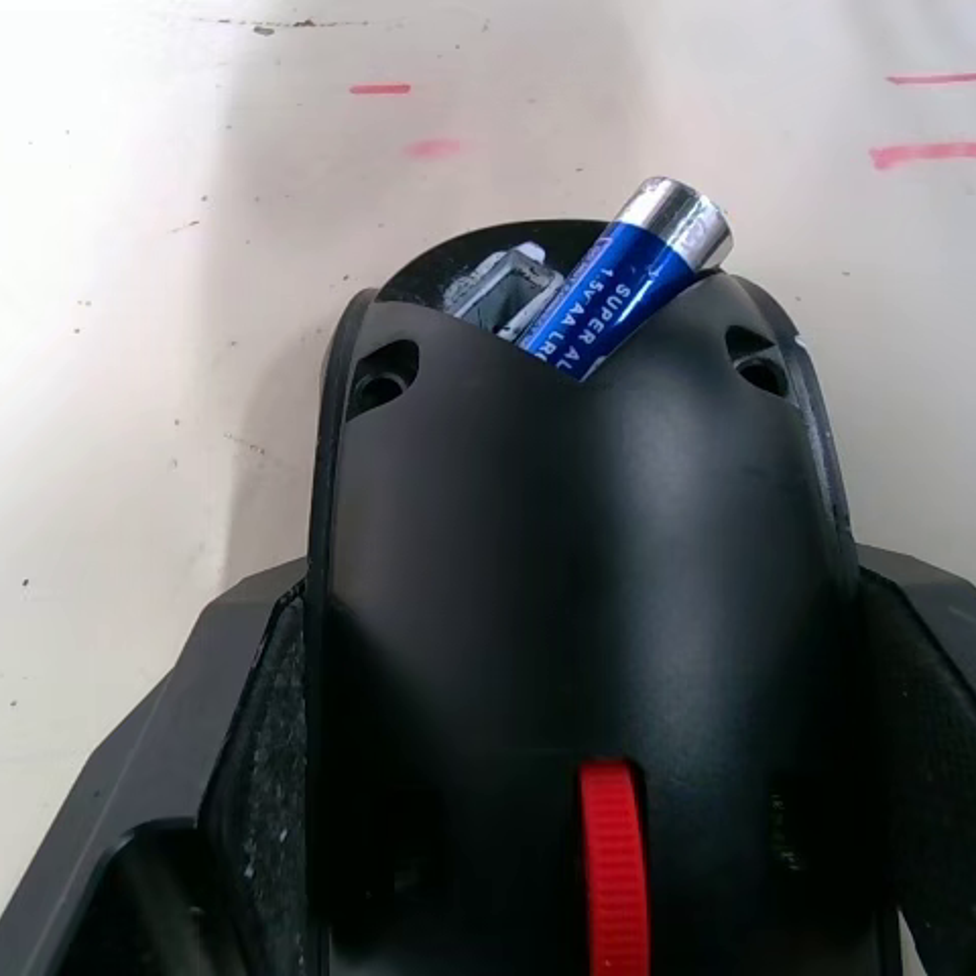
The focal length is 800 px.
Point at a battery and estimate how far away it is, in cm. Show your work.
Location: (669, 232)
Edge pixels: (590, 252), (657, 308)
Span in the image = sqrt((657 - 590)**2 + (308 - 252)**2) = 87 px
Real span ~ 1.0 cm
Distance = focal length * real span / span in the image = 800 * 1.0 / 87 = 9.2 cm
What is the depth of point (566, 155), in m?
0.140
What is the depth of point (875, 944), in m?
0.075
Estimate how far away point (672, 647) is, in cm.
7.8
